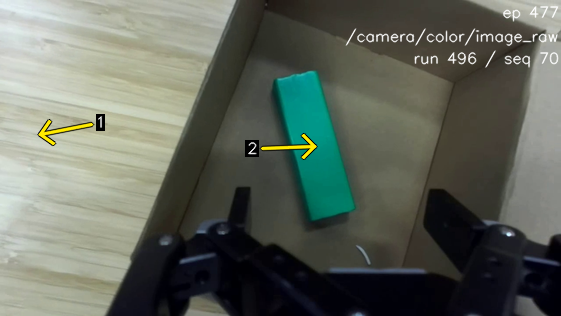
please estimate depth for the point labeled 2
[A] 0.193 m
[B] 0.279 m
[A] 0.193 m
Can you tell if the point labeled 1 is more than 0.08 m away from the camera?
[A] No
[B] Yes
[B] Yes
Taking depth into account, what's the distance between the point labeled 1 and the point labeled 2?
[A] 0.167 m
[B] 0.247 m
[A] 0.167 m
